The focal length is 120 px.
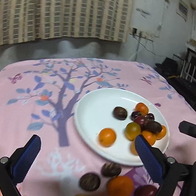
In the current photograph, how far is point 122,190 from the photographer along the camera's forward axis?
0.139 metres

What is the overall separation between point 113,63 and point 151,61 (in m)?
0.878

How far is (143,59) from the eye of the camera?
1233 millimetres

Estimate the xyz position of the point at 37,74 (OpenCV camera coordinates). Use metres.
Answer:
(-0.244, -0.100, 0.422)

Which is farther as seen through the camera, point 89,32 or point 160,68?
point 160,68

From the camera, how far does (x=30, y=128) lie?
0.235 metres

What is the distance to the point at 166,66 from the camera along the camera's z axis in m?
1.117

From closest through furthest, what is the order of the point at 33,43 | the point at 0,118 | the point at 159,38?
the point at 0,118
the point at 33,43
the point at 159,38

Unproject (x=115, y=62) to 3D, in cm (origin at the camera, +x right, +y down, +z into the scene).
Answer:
(10.9, -21.5, 67.1)

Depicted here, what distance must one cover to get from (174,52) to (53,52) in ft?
4.818

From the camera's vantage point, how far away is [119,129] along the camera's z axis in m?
0.280

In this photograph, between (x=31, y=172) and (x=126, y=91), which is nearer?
(x=31, y=172)

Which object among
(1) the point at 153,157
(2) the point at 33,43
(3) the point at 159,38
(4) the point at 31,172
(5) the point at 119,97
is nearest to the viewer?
(1) the point at 153,157

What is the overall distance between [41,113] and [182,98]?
61.2cm

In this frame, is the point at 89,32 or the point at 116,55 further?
the point at 116,55

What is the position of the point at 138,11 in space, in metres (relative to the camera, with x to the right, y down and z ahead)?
(0.436, -0.887, 0.889)

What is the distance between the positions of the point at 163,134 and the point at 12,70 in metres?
0.641

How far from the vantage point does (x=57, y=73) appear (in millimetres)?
467

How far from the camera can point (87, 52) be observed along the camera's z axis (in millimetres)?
1042

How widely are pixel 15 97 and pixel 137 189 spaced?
41.7cm

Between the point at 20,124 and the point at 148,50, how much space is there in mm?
1370

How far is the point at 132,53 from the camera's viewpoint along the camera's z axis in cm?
116.2

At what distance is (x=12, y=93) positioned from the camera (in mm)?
315
